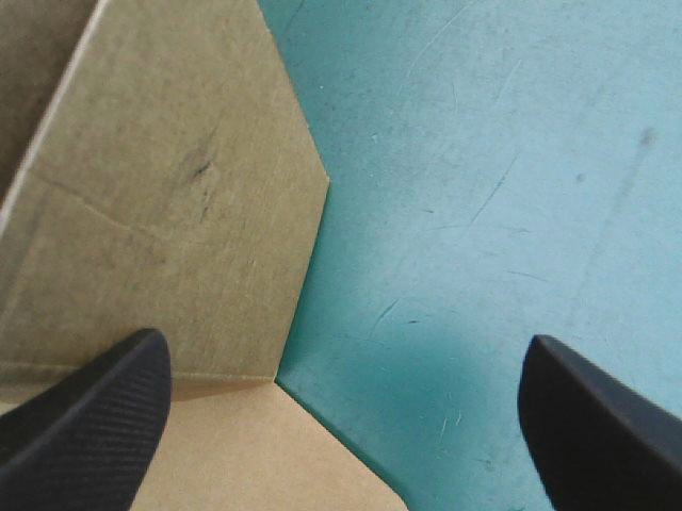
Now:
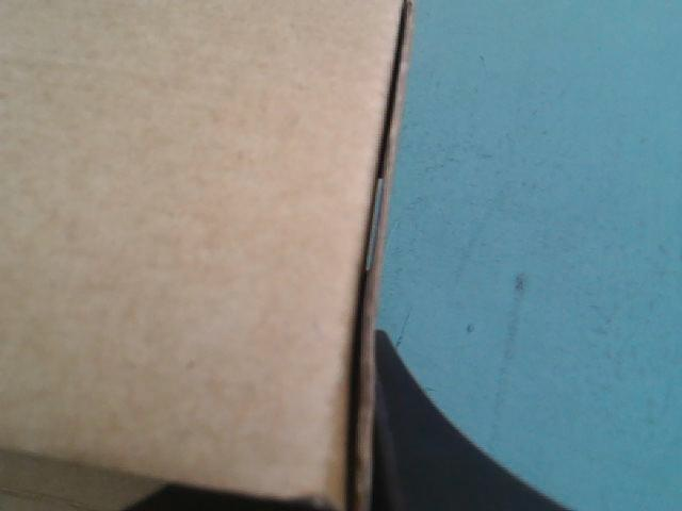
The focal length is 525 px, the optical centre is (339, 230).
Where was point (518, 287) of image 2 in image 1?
[643, 142]
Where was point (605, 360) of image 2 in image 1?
out of view
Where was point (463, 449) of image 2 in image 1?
on the gripper
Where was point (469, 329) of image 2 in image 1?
[579, 178]
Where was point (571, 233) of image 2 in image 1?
out of view
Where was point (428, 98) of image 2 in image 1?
out of view
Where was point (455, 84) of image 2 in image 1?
out of view
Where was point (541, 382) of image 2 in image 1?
[648, 240]
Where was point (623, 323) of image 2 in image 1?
out of view
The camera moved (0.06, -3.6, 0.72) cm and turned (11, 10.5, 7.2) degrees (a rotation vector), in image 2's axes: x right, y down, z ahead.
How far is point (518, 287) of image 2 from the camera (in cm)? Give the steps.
Same point in image 1: (643, 142)
Lens distortion: small
Corrected for the turn = (643, 142) rotated by (-11, -10.5, -7.2) degrees = (516, 219)
Shift in y = 219 - 287 = -68 px
Pixels from centre = 219 - 230 = -11 px
Depth = (focal length · move down - pixels from centre · move ahead) / shift = (525 · (-3.6) - (-11) · 0.72) / (-68) = (-1890 - (-7.92)) / (-68) = -1882.08 / (-68) = 27.7 cm
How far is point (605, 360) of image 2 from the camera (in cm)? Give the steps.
Same point in image 1: out of view, so can't triangulate
Estimated depth ≈ 26.7 cm
